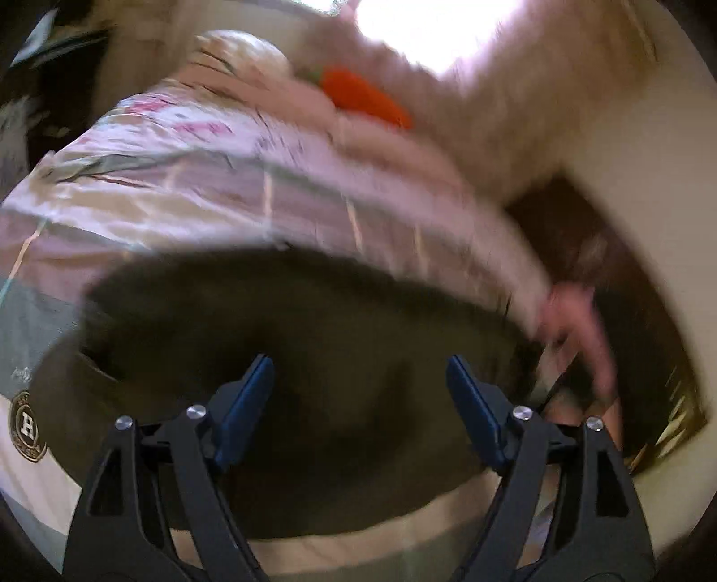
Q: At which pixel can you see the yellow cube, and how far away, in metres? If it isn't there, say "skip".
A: skip
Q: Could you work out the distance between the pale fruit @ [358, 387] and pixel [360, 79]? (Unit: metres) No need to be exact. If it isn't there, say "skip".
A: skip
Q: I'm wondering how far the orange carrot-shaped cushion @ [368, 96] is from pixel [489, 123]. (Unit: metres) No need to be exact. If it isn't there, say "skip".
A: 0.71 meters
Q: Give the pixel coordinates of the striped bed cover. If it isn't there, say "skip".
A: [201, 201]
